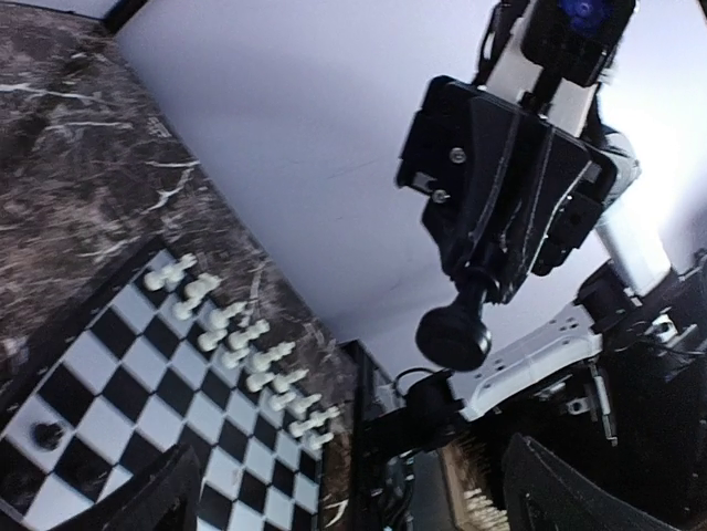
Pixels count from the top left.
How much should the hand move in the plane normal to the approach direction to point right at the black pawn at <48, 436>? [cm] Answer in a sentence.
The sideways and vertical offset from the gripper's axis to the black pawn at <48, 436> is 16.1 centimetres left and 5.5 centimetres down.

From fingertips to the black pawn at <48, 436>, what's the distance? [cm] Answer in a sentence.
The distance from the fingertips to the black pawn at <48, 436> is 17.3 centimetres.

